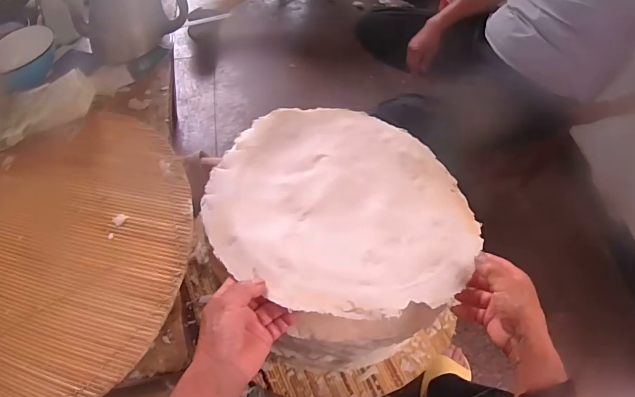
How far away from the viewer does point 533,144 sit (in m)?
1.155

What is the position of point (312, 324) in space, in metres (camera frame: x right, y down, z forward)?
(-0.008, 0.145, 0.487)

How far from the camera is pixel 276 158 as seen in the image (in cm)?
58.0

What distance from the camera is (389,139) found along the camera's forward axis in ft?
2.085

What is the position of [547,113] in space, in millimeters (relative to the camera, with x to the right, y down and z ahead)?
(621, -249, 1056)

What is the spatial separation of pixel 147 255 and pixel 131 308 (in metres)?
0.062

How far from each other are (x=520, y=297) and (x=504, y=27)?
72.0cm

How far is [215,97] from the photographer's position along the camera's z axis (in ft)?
4.226

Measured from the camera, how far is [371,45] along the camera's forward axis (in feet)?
3.572

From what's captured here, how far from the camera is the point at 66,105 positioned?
48.0cm

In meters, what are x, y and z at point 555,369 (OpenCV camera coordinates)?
(0.234, 0.173, 0.363)

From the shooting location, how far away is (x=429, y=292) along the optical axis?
45.0cm

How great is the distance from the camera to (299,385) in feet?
1.871

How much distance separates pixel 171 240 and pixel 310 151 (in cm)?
23.1

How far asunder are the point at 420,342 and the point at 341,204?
25.8 centimetres

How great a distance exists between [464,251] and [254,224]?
25.8cm

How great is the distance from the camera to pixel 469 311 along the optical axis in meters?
0.482
